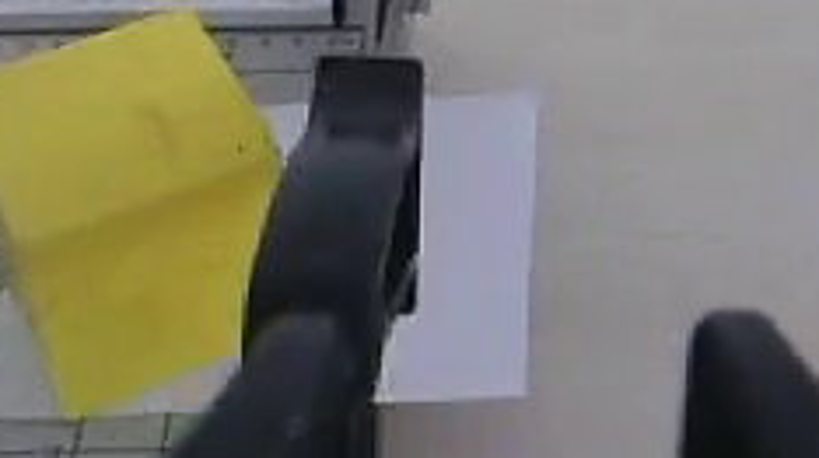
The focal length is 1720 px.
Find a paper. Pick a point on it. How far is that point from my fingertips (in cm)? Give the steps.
Where the fingertips would meet: at (522, 433), depth ≈ 12.0 cm
Paper: at (127, 162), depth ≈ 38.4 cm
Forward = object depth - fingertip depth = 38.4 - 12.0 = 26.4 cm
Right of the fingertips ≈ -8.9 cm
Down from the fingertips ≈ 1.0 cm
Distance = sqrt(forward^2 + right^2 + down^2) = sqrt(26.4^2 + (-8.9)^2 + 1.0^2) = 27.9 cm
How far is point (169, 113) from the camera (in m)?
0.40
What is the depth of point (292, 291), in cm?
22.7
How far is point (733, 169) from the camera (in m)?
0.52
